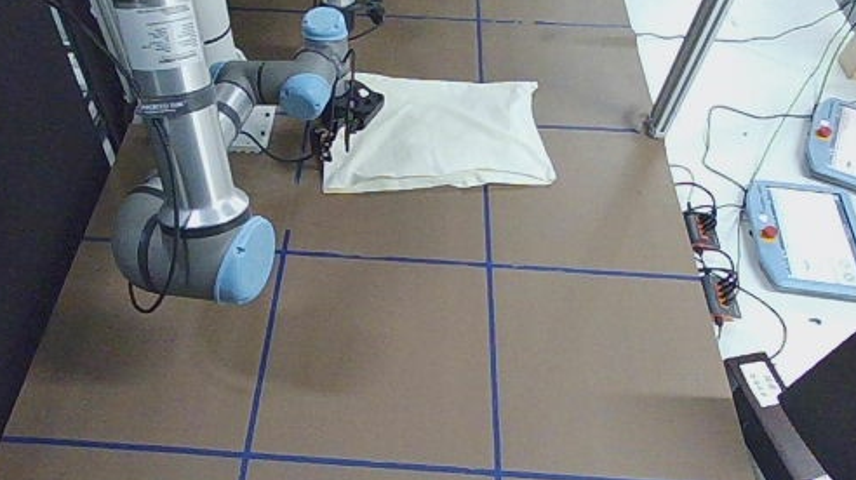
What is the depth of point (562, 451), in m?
1.028
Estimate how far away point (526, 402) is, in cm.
107.6
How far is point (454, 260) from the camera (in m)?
1.244
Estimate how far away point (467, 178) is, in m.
1.346
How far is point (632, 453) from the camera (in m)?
1.028
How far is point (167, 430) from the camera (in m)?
1.047
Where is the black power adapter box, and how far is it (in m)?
(780, 454), 1.070 m
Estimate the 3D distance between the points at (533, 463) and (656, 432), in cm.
21.6
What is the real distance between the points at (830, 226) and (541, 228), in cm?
65.5
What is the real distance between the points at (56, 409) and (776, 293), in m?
1.389
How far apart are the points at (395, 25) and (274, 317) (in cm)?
93.6
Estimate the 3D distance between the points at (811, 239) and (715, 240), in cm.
20.2
